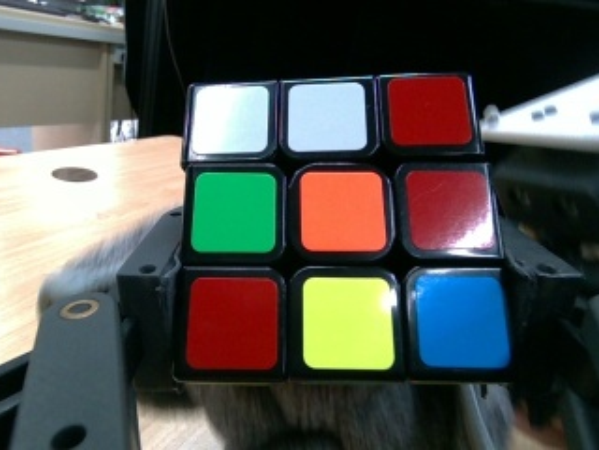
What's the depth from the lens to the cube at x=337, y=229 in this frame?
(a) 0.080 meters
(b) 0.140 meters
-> a
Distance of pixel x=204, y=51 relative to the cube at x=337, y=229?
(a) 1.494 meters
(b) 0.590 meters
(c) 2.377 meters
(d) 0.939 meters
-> a
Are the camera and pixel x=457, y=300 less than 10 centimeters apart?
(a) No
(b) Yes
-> b
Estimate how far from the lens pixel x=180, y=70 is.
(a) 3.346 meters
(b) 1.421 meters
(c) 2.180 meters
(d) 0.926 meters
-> b
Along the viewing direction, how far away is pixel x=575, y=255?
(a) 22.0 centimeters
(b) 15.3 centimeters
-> b
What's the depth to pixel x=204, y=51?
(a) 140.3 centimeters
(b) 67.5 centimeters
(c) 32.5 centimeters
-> a
